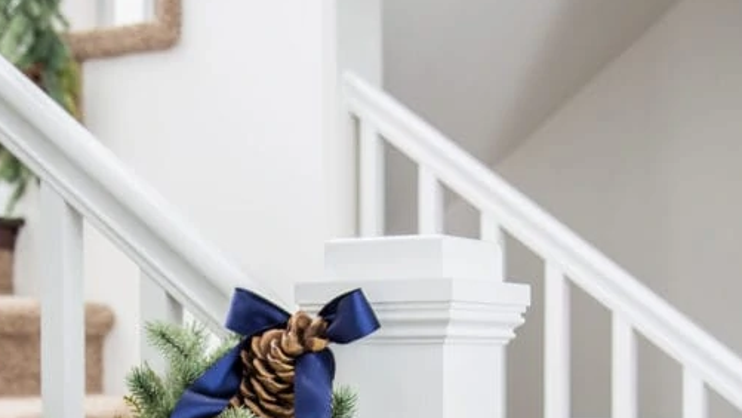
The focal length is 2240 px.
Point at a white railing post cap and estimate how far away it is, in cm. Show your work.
Position in the image: (422, 286)
Edge pixels: (298, 283), (529, 301)
Size in pixels = sqrt((529 - 298)^2 + (301 - 283)^2) = 232 px
Actual size: about 17.9 cm
Distance from the camera = focal length * actual size / size in pixels = 2240 * 17.9 / 232 = 172.8 cm
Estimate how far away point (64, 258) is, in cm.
191.7
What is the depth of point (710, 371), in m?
2.608
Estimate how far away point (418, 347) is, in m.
1.739
